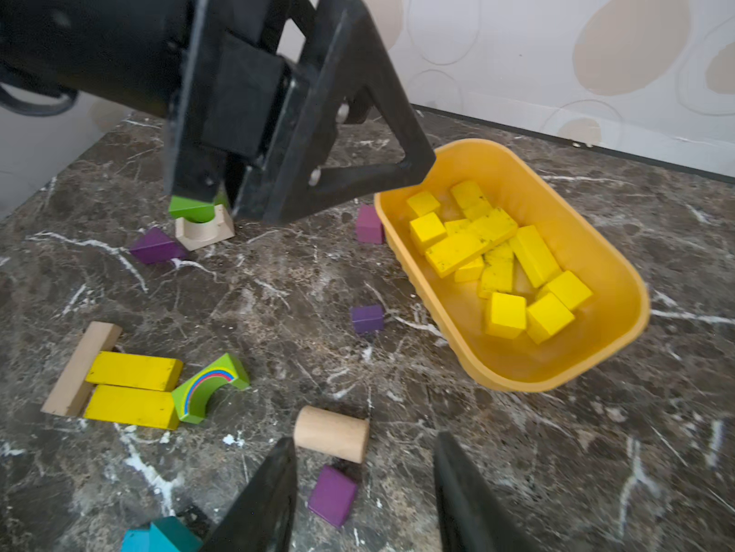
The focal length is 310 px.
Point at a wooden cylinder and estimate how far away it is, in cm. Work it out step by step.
Position in the image: (331, 432)
Opposite edges: (294, 425), (367, 442)
Apparent size = sqrt((367 - 294)^2 + (442 - 425)^2) = 75 px
True size: about 6.2 cm
Distance from the camera = focal length * true size / apparent size = 310 * 6.2 / 75 = 25.6 cm
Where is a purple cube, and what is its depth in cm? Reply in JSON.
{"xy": [333, 494], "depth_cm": 23.4}
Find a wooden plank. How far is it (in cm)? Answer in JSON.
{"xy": [80, 371], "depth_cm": 31.8}
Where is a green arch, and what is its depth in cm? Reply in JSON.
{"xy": [211, 387], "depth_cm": 29.9}
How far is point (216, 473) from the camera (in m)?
0.276
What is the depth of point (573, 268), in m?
0.307
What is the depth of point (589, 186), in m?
0.388
